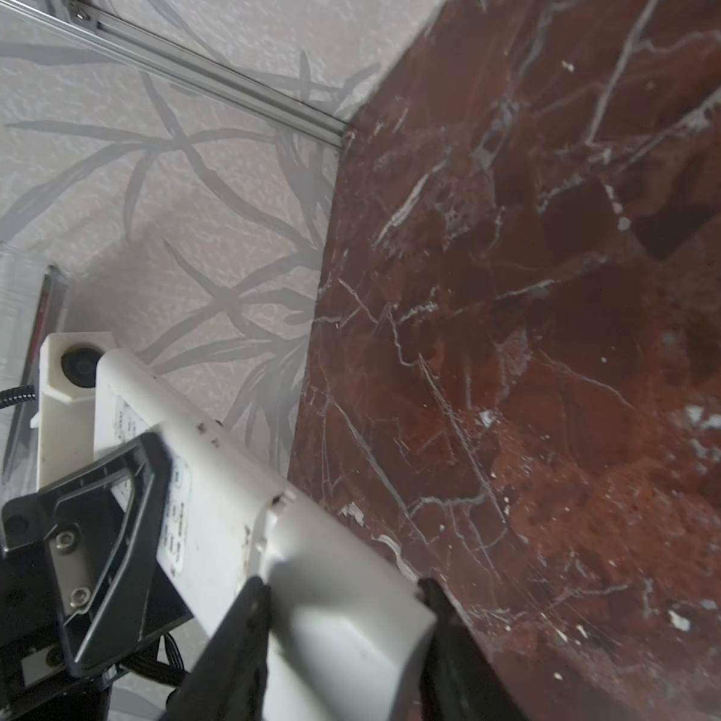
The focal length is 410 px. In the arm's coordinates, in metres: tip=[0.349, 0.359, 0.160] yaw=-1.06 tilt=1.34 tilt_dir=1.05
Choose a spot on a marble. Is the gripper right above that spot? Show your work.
Marble: at (613, 411)
Going straight down, the gripper lands at: (699, 597)
Gap right in the picture ≈ -0.006 m
Gap up in the picture ≈ 0.071 m
Picture right, in the arm's axes = (cos(yaw), sin(yaw)) = (cos(-1.06), sin(-1.06)) = (0.489, -0.872)
Picture up, in the arm's axes = (-sin(yaw), cos(yaw)) = (0.872, 0.489)
Move = gap right · picture right + gap up · picture up = -0.006 · (0.489, -0.872) + 0.071 · (0.872, 0.489) = (0.059, 0.040) m
Target = tip + move = (0.349, 0.359) + (0.059, 0.040) = (0.408, 0.399) m
Distance to move = √(0.059² + 0.040²) = 0.071 m
Lined up (within 0.02 m)? 0.071 ≥ 0.02, so no
